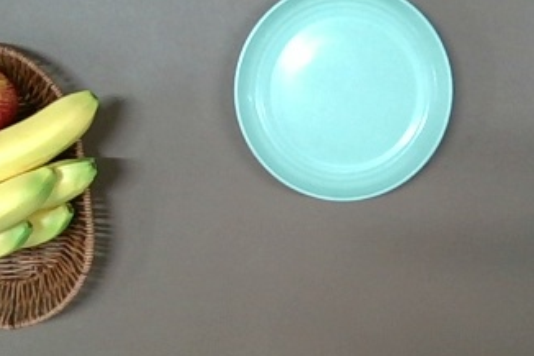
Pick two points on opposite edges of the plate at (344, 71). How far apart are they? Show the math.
Real span ≈ 19.8 cm
Edge pixels: (235, 91), (451, 91)
Span in the image = 451 - 235 = 216 px
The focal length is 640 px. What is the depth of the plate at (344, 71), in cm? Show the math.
Depth = focal length * real span / span in the image = 640 * 19.8 / 216 = 58.7 cm
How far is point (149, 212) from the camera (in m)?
0.631
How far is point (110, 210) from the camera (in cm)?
63.2
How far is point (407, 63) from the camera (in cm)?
59.0
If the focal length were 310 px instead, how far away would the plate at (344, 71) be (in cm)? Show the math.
Depth = focal length * real span / span in the image = 310 * 19.8 / 216 = 28.4 cm
